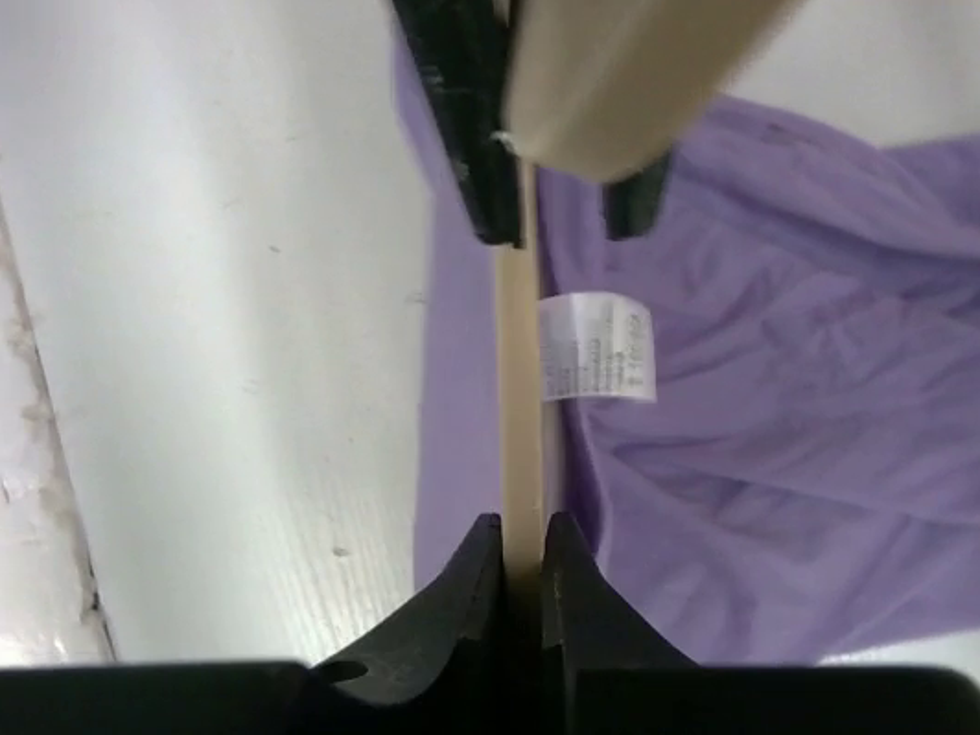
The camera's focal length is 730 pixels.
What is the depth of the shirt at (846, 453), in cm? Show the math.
Actual span ≈ 22.6 cm
Edge pixels: (841, 133), (850, 649)
Span in pixels = √((850 - 841)² + (649 - 133)²) = 516 px
Distance from the camera = focal length × actual span / span in pixels = 730 × 22.6 / 516 = 32.0 cm
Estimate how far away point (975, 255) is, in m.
0.298
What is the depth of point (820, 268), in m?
0.302
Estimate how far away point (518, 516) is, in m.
0.120
